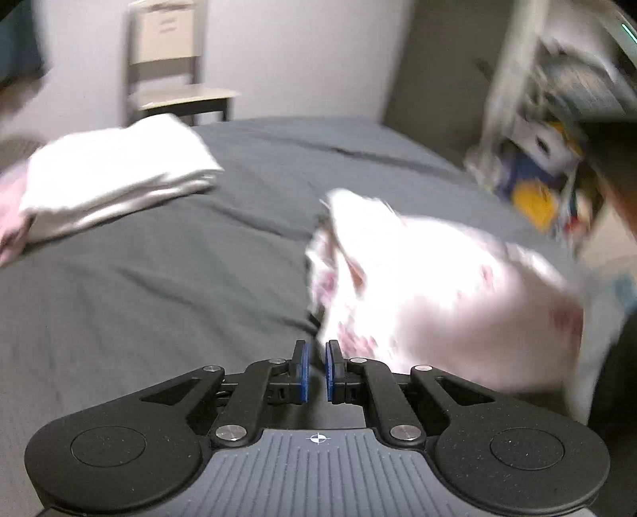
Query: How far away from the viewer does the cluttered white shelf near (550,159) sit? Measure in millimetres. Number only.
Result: 1218
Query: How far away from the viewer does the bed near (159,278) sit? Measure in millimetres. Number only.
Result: 237
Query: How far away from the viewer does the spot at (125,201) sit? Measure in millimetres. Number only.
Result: 274
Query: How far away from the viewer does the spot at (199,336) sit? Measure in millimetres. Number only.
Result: 209
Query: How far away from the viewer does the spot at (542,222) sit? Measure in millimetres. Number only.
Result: 1466
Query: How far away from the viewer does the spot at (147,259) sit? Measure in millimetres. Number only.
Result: 250
